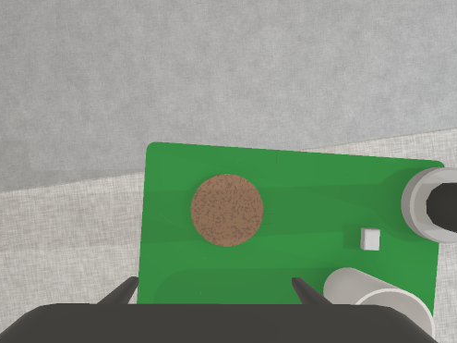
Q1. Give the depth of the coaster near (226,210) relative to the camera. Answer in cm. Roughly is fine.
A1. approx. 37 cm

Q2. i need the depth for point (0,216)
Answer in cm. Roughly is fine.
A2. approx. 37 cm

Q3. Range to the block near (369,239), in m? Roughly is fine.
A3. approx. 0.37 m

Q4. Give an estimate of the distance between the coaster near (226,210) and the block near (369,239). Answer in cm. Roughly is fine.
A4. approx. 17 cm

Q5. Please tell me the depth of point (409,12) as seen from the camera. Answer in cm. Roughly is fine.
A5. approx. 124 cm

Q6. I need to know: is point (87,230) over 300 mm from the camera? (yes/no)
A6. yes

